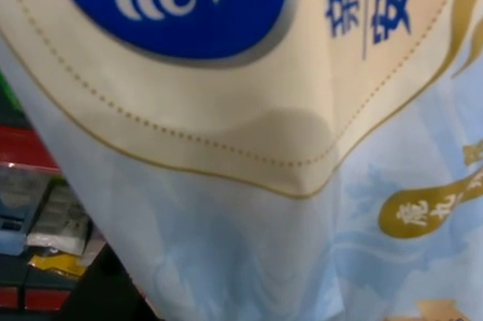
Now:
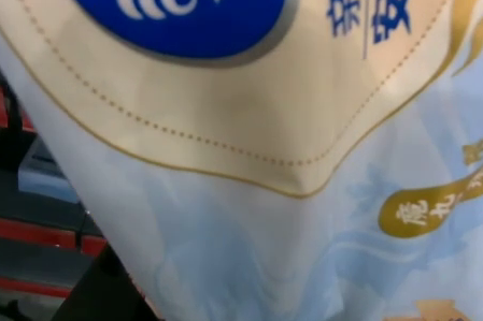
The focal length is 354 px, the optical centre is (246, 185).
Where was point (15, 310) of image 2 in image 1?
out of view
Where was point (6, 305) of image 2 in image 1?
out of view
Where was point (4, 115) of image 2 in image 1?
out of view
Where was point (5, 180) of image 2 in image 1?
out of view
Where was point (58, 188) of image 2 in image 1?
out of view
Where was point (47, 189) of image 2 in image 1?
out of view
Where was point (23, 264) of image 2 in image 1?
out of view
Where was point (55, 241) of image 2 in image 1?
out of view
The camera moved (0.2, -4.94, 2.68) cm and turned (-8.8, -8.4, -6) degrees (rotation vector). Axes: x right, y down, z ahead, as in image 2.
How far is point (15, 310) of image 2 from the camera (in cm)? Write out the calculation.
In image 1: out of view, so can't triangulate
Depth ≈ 99.9 cm
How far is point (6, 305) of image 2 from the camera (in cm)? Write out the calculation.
In image 1: out of view, so can't triangulate
Depth ≈ 99.8 cm
